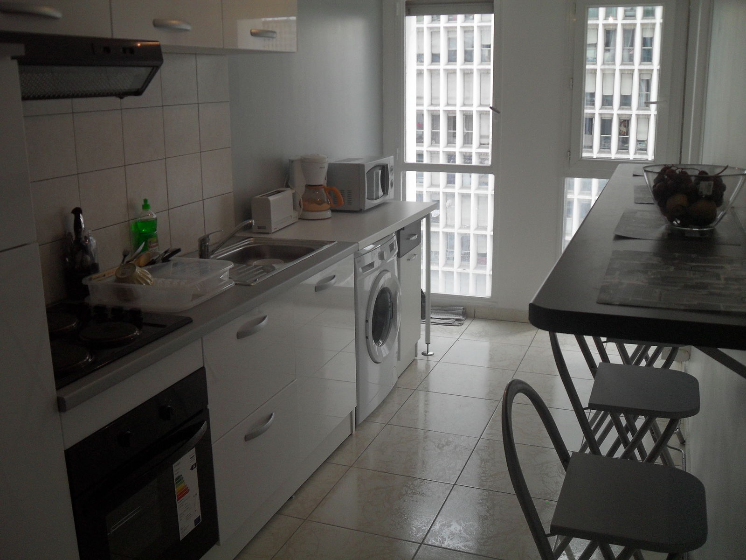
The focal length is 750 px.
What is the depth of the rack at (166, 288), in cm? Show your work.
Opposite edges: (89, 299), (232, 267)
True size ≈ 49.3 cm
Size in pixels = √((232 − 89)² + (299 − 267)²) = 147 px
Depth = focal length × true size / size in pixels = 750 × 49.3 / 147 = 251.5 cm
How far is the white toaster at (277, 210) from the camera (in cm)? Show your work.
Opposite edges: (251, 213), (298, 213)
True size ≈ 23.4 cm
Size in pixels = 298 − 251 = 47 px
Depth = focal length × true size / size in pixels = 750 × 23.4 / 47 = 373.4 cm
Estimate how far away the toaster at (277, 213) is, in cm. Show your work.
Opposite edges: (251, 211), (297, 211)
True size ≈ 23.0 cm
Size in pixels = 297 − 251 = 46 px
Depth = focal length × true size / size in pixels = 750 × 23.0 / 46 = 375.0 cm
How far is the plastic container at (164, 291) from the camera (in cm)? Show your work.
Opposite edges: (89, 298), (233, 266)
True size ≈ 49.7 cm
Size in pixels = √((233 − 89)² + (298 − 266)²) = 148 px
Depth = focal length × true size / size in pixels = 750 × 49.7 / 148 = 251.9 cm
